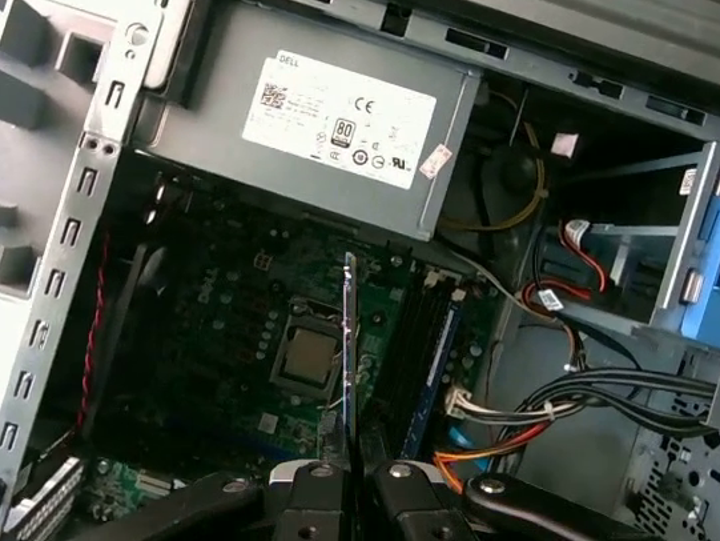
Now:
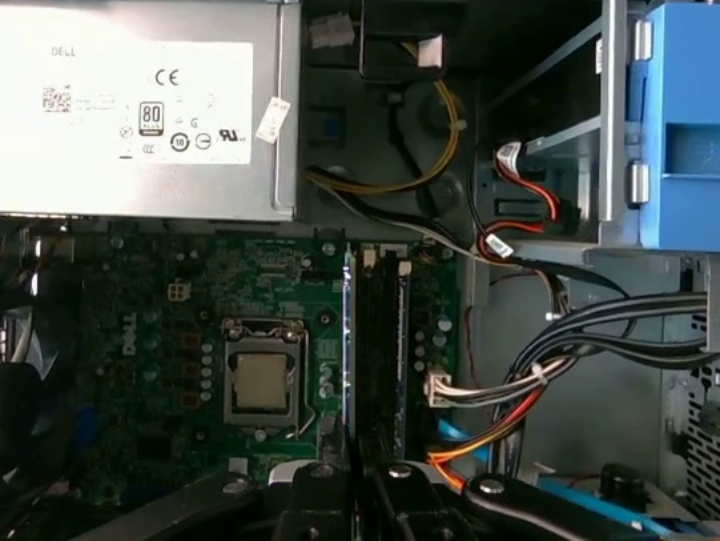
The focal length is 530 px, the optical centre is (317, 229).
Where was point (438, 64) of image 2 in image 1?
[568, 155]
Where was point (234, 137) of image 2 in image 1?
[402, 166]
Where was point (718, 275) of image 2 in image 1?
out of view
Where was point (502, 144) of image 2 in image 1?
[572, 218]
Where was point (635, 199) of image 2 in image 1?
[686, 298]
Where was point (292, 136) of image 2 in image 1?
[446, 178]
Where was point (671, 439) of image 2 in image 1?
[627, 496]
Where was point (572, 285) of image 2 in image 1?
[592, 348]
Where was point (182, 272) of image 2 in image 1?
[268, 245]
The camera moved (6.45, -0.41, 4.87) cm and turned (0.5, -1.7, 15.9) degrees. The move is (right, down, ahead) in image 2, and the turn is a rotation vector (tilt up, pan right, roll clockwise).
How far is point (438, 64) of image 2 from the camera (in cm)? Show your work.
Match in image 1: (568, 155)
Lens distortion: small
Without the rotation = (568, 155) rotated by (-0.5, 1.7, -15.9) degrees = (557, 90)
Disparity in x = 557 - 438 = 119 px
Pixels from centre = 557 - 317 = 240 px
Depth = (focal length · move right - pixels from centre · move ahead) / disparity = (530 · 6.45 - 240 · 4.87) / 119 = (3418.5 - 1168.8) / 119 = 2249.7 / 119 = 18.9 cm
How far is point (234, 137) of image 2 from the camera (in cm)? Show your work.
Match in image 1: (402, 166)
Lens distortion: small
Without the rotation = (402, 166) rotated by (-0.5, 1.7, -15.9) degrees = (398, 147)
Disparity in x = 398 - 234 = 164 px
Pixels from centre = 398 - 317 = 81 px
Depth = (focal length · move right - pixels from centre · move ahead) / disparity = (530 · 6.45 - 81 · 4.87) / 164 = (3418.5 - 394.47) / 164 = 3024.03 / 164 = 18.4 cm
